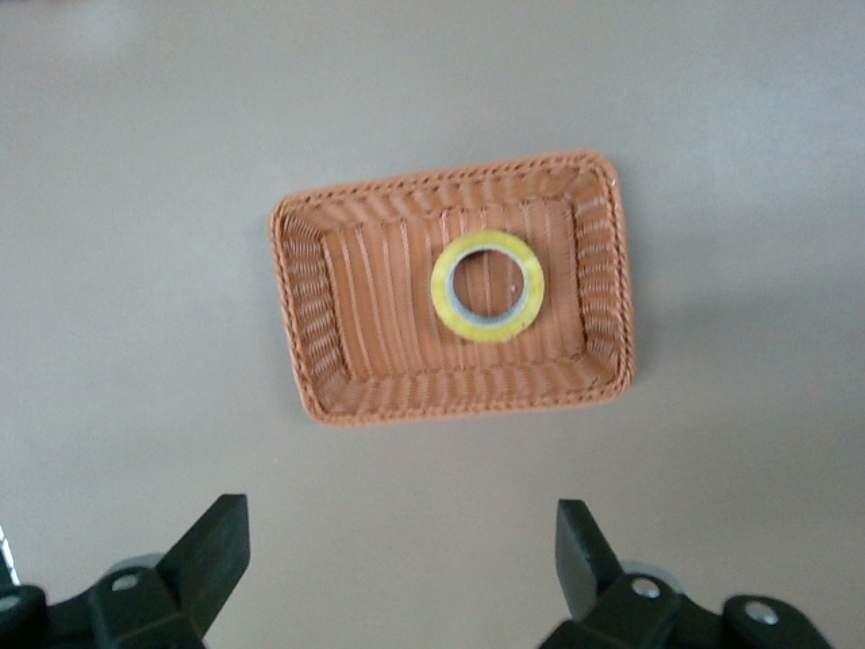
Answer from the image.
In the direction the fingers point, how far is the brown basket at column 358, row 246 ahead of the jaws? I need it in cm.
About 42.7 cm.
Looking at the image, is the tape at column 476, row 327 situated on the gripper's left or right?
Right.
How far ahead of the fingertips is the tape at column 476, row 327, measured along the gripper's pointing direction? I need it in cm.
About 37.8 cm.
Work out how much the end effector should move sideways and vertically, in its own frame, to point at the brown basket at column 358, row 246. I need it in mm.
Left: 76 mm / up: 118 mm.
